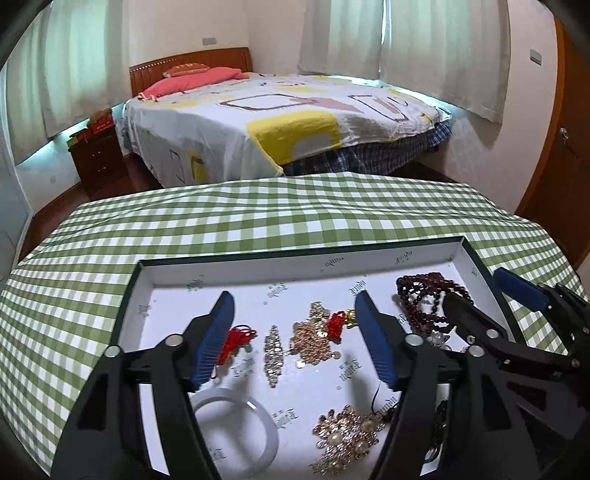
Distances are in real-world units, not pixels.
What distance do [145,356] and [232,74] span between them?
214.4cm

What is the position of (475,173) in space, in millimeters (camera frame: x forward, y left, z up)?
(1116, -1210, 434)

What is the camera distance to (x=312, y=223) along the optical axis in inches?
9.45

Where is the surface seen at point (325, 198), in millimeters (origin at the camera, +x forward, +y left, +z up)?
(326, -44, 59)

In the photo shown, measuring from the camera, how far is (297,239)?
0.755 feet

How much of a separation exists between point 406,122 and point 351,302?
32.94 inches

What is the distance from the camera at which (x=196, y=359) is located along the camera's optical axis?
0.065 metres

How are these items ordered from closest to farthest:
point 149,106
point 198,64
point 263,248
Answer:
point 263,248, point 149,106, point 198,64

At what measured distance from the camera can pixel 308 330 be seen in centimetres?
16.4

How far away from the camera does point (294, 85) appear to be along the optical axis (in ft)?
2.882

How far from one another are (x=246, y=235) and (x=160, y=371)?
0.188 metres

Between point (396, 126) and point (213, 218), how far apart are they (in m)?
0.689

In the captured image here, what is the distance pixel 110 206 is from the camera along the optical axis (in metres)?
0.334

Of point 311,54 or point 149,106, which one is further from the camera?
point 311,54

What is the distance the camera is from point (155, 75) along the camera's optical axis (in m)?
1.401

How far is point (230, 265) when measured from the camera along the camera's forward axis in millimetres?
181

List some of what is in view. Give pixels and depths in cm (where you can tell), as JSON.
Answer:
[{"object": "white bangle", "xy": [236, 428]}, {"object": "gold sequin ornament", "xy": [313, 338], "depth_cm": 15.9}, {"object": "red cord", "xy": [240, 338]}, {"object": "bed", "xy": [280, 122], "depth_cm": 36.5}, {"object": "jewelry box", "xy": [476, 259], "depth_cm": 17.6}, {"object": "narrow crystal clip", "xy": [274, 351], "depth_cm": 15.2}]

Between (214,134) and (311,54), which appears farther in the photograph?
(311,54)
